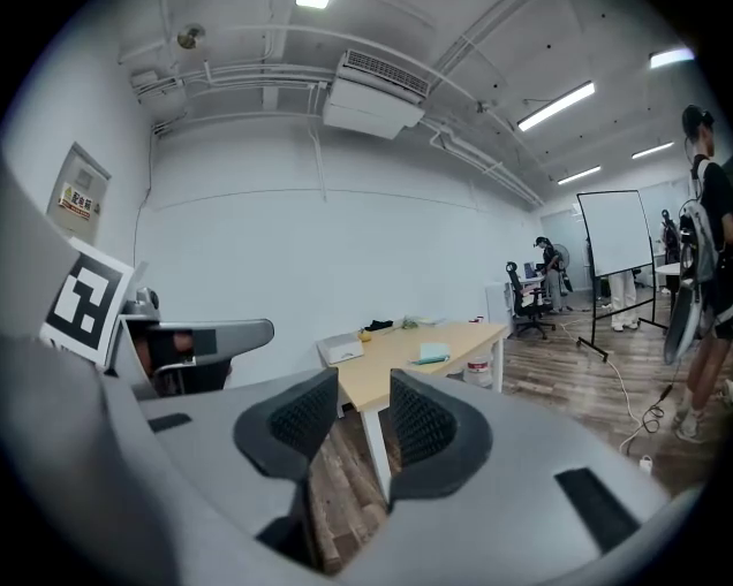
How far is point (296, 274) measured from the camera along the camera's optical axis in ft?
4.522

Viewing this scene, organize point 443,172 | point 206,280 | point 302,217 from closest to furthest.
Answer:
point 206,280, point 302,217, point 443,172

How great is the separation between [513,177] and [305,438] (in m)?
4.341

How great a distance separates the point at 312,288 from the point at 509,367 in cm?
221.7

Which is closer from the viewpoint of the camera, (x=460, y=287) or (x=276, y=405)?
(x=276, y=405)

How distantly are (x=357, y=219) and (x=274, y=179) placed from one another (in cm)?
89.1

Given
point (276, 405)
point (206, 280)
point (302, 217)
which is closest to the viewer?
point (276, 405)

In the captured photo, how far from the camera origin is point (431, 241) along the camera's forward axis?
6.657ft

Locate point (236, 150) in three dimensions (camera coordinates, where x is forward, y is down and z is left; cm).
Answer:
(116.2, -140.0, 128.2)

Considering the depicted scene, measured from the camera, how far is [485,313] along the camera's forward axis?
2.446 m

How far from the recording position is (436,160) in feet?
7.451

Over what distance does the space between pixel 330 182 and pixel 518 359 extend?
287.5 cm

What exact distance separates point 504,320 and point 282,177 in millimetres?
3412

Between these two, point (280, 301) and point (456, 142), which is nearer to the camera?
point (280, 301)

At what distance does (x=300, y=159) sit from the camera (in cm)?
142.5

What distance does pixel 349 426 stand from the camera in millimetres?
1203

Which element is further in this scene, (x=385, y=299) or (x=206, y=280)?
(x=385, y=299)

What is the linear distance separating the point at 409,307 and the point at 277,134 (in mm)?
2386

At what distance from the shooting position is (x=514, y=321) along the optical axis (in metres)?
2.393

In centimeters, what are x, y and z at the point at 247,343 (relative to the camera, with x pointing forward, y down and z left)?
(12.9, 4.4, 10.1)

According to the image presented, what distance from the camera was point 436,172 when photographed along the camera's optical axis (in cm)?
223.1

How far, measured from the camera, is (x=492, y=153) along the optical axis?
205.9 centimetres

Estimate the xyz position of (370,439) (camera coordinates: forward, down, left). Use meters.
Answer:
(0.537, 0.541, -0.015)
